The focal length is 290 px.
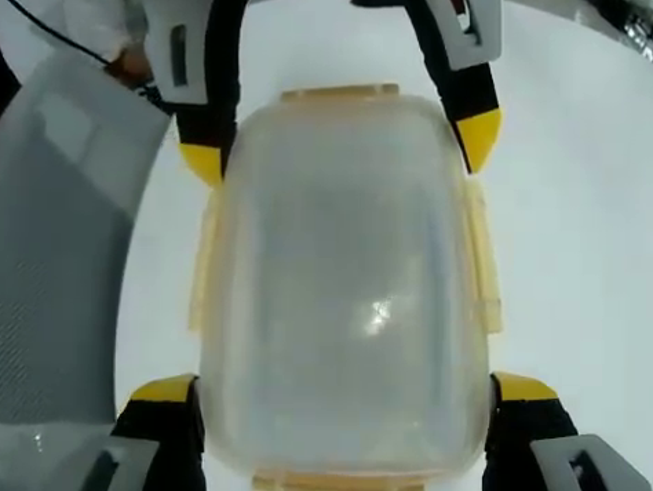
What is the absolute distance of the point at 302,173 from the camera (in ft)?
0.544

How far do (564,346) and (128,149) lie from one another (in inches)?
15.82

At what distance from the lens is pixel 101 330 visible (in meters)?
0.198

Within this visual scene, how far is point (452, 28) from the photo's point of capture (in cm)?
7.5

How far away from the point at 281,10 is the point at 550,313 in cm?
48.4

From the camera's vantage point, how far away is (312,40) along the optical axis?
0.906 ft

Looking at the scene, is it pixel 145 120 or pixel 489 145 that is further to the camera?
pixel 145 120

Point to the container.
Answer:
[345, 294]

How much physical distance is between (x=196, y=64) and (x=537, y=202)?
0.751 ft

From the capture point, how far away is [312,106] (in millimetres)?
168

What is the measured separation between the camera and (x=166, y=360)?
0.175m

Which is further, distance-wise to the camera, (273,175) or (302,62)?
(302,62)

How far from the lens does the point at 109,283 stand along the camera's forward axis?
0.701ft

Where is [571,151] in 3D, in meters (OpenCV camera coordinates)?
(0.219, -0.085, 0.184)

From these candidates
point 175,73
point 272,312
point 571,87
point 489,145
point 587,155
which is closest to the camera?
point 175,73

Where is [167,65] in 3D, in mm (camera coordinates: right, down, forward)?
(-67, -74, 91)

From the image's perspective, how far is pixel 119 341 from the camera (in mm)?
185

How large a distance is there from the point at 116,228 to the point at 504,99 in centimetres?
38.6
